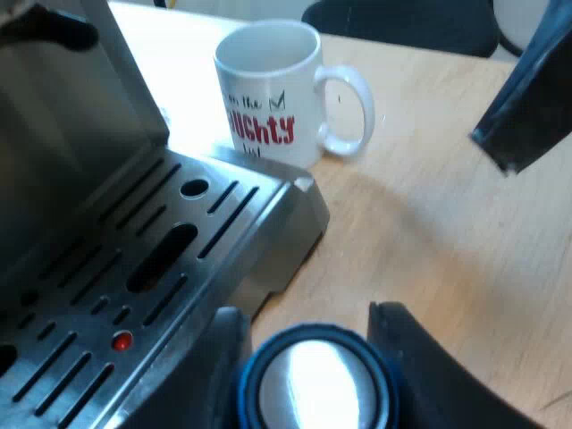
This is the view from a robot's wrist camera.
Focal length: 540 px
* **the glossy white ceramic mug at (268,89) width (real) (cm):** 10.5
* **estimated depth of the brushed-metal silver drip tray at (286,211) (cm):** 33.8
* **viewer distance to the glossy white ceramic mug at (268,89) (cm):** 38.2
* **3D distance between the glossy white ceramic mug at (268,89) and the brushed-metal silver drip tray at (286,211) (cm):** 9.8
